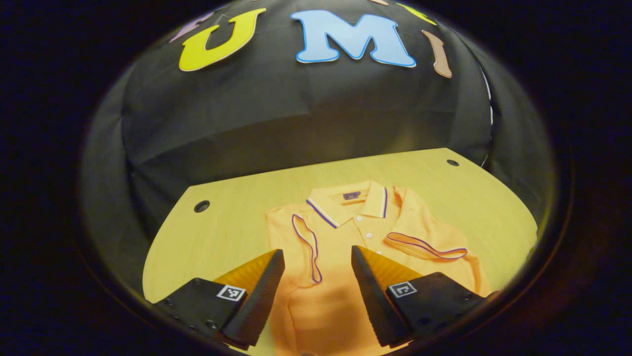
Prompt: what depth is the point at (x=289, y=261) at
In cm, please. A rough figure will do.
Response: 21

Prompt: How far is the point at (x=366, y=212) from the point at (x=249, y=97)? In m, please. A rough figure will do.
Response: 0.46

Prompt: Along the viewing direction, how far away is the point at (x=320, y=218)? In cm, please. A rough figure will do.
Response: 29

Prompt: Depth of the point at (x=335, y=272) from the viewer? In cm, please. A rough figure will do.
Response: 19

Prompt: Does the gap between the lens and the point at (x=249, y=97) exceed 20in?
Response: no

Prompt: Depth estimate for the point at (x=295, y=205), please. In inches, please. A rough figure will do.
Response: 13

